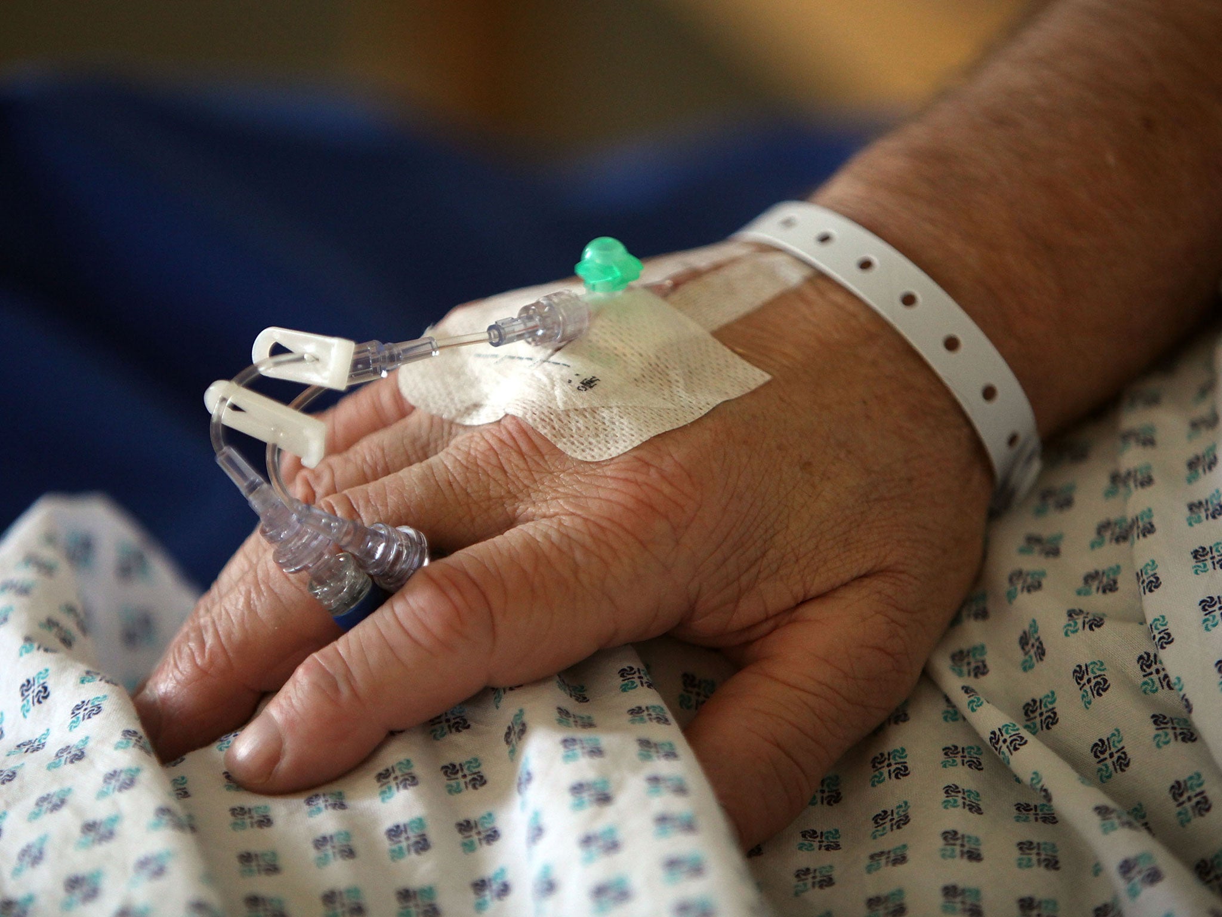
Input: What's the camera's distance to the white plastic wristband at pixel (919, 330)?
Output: 10.0 inches.
